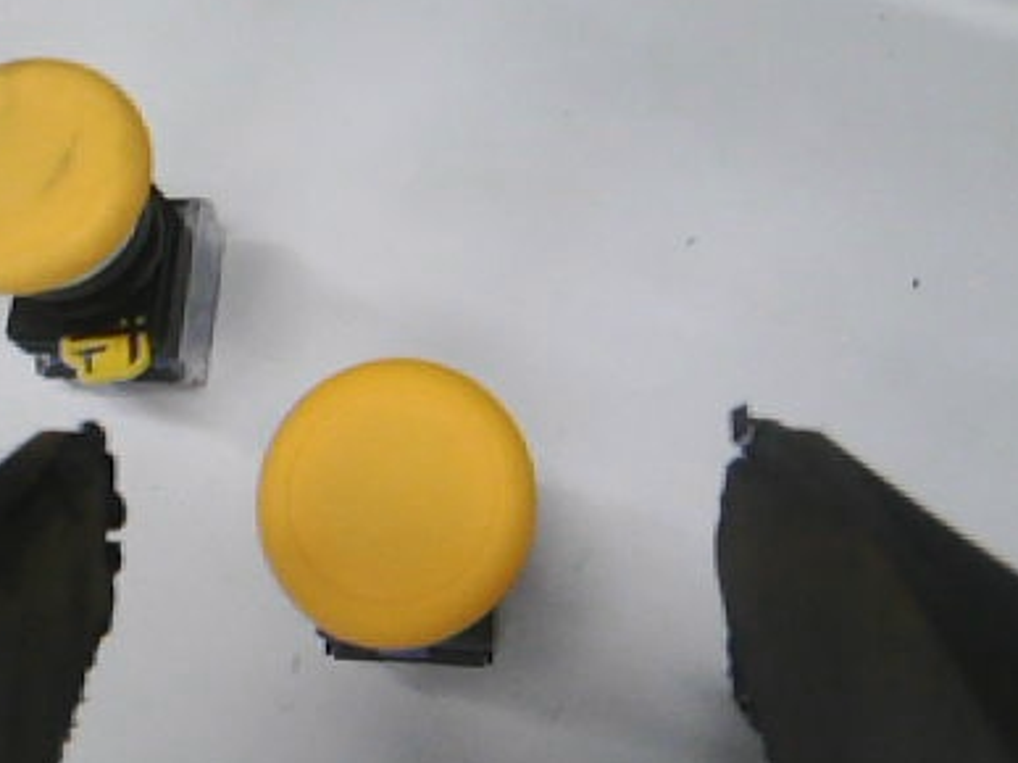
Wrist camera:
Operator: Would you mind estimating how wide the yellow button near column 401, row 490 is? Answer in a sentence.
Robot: The yellow button near column 401, row 490 has a width of 1.5 in.
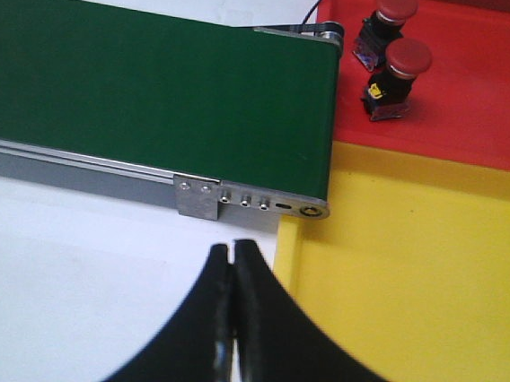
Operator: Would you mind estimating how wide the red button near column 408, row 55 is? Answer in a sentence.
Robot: The red button near column 408, row 55 has a width of 1.4 in.
